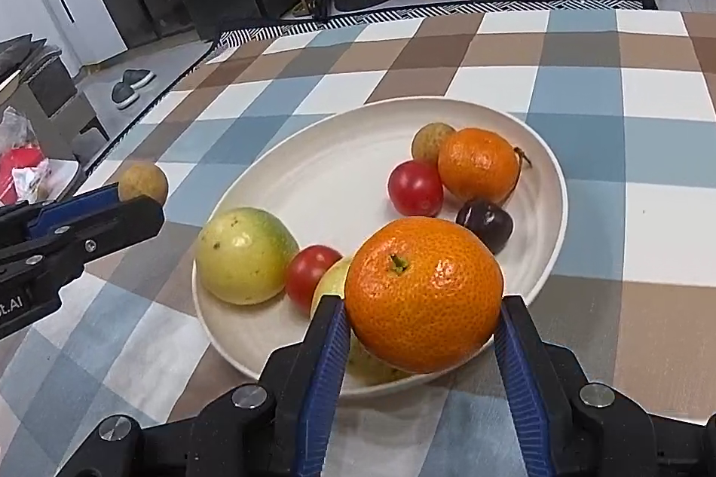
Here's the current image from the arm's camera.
Check whether the width of the mandarin at pixel (423, 292) is under 8 centimeters. Answer yes or no.
Answer: yes
